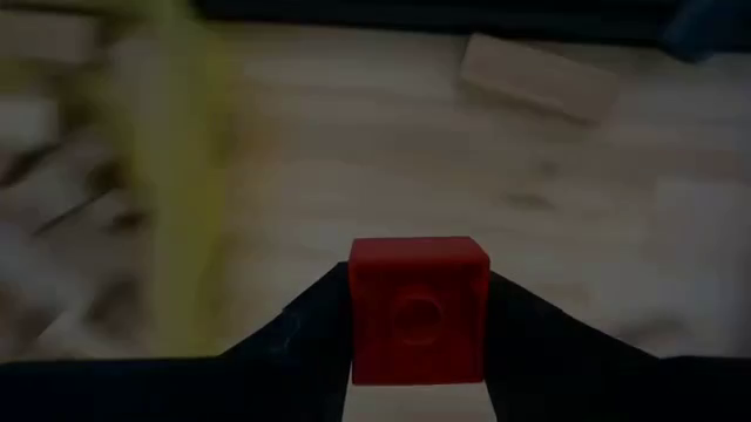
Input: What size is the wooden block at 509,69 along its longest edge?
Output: 7.4 cm
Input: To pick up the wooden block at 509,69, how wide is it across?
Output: 2.4 cm
